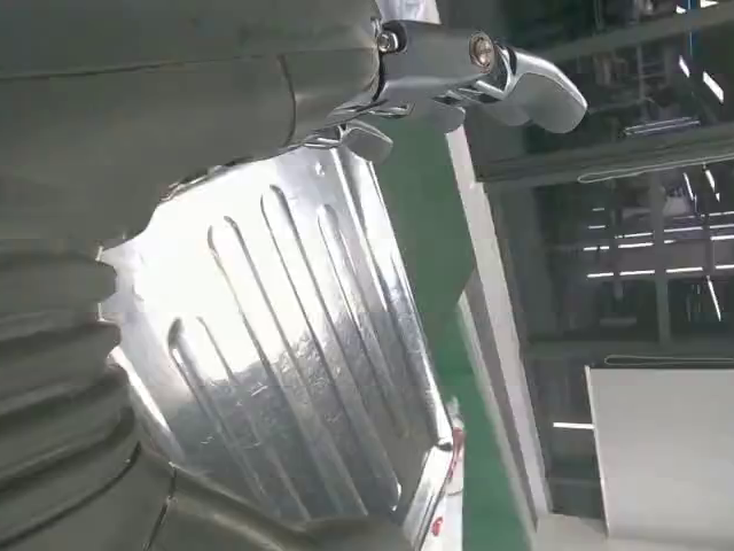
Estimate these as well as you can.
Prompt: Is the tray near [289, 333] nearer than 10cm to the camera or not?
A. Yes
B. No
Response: B

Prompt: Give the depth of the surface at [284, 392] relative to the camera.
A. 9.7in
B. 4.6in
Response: A

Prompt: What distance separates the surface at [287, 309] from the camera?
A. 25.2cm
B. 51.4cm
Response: A

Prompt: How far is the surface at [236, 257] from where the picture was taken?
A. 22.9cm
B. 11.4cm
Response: A

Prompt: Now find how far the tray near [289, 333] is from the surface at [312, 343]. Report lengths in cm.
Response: 1.9cm

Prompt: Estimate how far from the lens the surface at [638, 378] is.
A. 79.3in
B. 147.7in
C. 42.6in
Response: A

